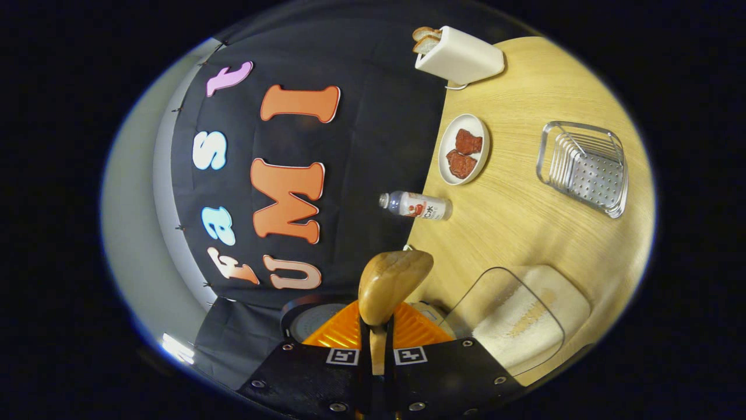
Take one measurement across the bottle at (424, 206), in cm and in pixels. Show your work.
Real span: about 18.3 cm
Endpoints: (379, 200), (451, 211)
Span in pixels = sqrt((451 - 379)^2 + (211 - 200)^2) = 73 px
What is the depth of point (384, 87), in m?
0.489
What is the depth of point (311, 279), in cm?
85.9
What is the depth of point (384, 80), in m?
0.477
